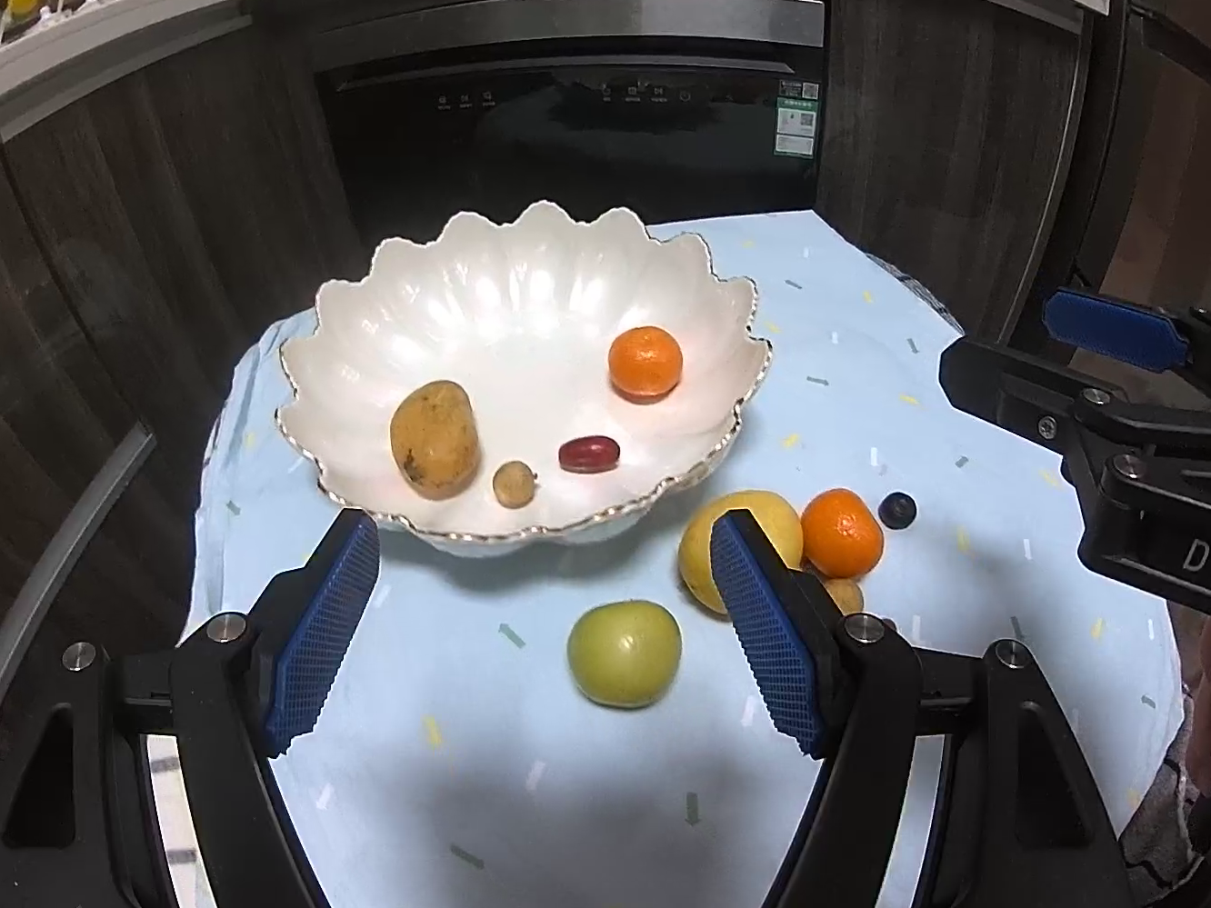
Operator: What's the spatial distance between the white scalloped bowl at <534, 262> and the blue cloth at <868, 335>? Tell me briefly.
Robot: Just about 0.26 m.
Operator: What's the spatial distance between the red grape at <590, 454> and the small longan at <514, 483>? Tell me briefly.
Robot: Just about 0.04 m.
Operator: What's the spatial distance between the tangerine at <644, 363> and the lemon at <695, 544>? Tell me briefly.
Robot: Just about 0.12 m.
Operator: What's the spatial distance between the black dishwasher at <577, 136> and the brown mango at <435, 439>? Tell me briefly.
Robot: Just about 0.42 m.
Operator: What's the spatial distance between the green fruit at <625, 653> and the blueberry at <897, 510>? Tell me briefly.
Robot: Just about 0.17 m.
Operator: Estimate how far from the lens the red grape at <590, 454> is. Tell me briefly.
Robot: Roughly 0.29 m.
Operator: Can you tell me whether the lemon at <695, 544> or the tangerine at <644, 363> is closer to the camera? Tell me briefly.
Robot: Going with the lemon.
